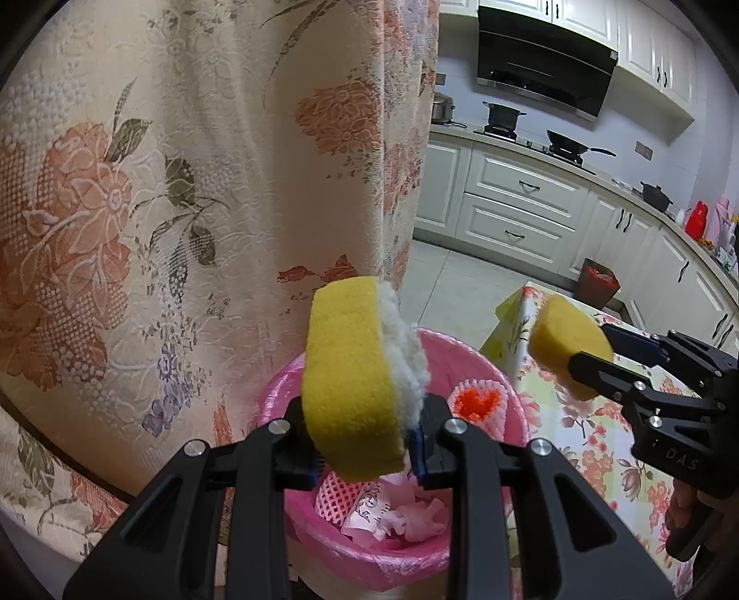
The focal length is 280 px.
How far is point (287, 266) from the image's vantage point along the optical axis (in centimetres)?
25.0

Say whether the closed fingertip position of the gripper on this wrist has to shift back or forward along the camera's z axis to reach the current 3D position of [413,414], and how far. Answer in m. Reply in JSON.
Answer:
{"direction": "back", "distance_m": 0.053}

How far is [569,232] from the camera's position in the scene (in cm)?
135.3

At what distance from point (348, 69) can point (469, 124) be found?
1.979 meters

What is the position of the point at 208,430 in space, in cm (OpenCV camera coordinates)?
(-10.4, 8.3, 15.2)

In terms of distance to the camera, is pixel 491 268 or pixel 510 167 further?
pixel 491 268

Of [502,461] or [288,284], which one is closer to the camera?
[502,461]

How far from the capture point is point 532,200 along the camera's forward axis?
4.468 ft

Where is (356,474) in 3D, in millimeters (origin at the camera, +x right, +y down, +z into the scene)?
(-4, 56, 82)

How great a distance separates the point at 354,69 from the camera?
0.164 meters

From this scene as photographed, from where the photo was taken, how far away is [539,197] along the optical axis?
1.335 meters

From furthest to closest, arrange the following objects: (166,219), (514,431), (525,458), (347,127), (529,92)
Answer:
(529,92)
(514,431)
(347,127)
(166,219)
(525,458)

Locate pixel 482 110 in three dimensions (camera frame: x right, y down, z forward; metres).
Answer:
(0.820, -1.377, 1.562)

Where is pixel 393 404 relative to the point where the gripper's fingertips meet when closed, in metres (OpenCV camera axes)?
(0.007, -0.009, -0.062)

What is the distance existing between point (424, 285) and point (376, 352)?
4.821 feet

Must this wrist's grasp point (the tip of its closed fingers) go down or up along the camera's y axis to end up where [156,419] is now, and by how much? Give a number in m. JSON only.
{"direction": "down", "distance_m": 0.020}

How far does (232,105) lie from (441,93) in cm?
214.7

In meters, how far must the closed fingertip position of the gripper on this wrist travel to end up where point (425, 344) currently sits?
0.185

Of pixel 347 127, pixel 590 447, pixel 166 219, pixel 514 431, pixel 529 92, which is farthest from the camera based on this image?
pixel 529 92

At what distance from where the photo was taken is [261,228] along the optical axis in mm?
200

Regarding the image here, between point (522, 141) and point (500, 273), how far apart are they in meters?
0.859

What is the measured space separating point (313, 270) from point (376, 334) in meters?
0.202

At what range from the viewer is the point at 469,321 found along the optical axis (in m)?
1.314

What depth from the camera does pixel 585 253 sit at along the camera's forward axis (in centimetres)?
135.7

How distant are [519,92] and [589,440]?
208.7 centimetres

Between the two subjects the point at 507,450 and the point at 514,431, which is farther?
the point at 514,431

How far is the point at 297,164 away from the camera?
0.197 meters
